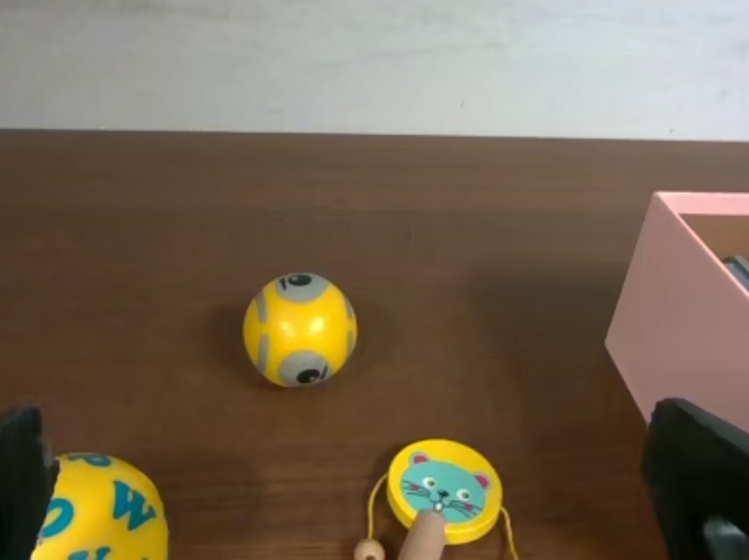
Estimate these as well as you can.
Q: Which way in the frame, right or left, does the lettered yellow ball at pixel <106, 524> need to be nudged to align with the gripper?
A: right
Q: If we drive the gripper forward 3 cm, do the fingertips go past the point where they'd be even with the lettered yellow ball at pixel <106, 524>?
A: no
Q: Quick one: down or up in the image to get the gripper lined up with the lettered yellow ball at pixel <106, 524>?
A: down
